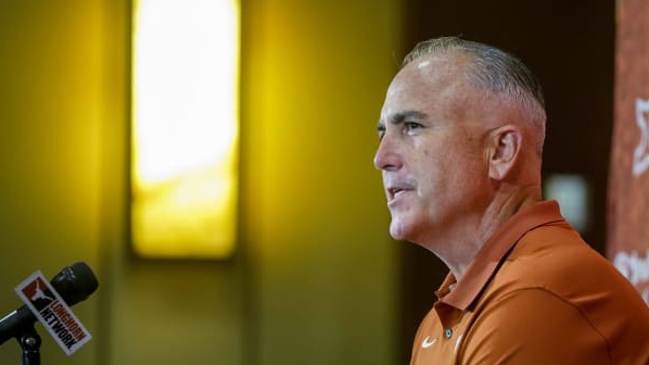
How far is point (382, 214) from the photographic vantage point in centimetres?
1376

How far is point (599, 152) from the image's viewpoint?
13925 millimetres

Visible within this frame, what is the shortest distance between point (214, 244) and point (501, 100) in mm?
8657

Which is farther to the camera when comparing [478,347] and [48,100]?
[48,100]

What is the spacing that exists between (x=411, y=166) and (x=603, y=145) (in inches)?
353

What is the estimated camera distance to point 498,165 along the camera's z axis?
4.97 m

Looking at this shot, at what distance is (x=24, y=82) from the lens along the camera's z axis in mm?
13639

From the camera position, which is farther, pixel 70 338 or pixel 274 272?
pixel 274 272

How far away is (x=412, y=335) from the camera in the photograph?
44.3ft

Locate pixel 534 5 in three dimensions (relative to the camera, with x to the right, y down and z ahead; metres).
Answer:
(1.21, -1.02, 13.97)

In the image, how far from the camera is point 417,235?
16.6ft

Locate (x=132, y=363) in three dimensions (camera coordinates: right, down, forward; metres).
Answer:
(-1.06, 1.00, 13.42)

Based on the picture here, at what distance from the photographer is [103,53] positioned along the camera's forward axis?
1358cm

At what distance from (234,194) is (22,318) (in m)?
8.98

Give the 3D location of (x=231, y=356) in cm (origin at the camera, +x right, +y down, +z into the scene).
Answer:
(-52, 97, 1350)

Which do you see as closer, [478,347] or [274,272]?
[478,347]

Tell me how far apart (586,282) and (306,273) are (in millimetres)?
9450

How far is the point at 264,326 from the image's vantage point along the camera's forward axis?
13558 mm

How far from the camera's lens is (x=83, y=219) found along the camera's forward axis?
13.6 m

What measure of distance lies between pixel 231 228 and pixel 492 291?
915 cm

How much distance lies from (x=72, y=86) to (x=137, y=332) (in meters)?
1.44
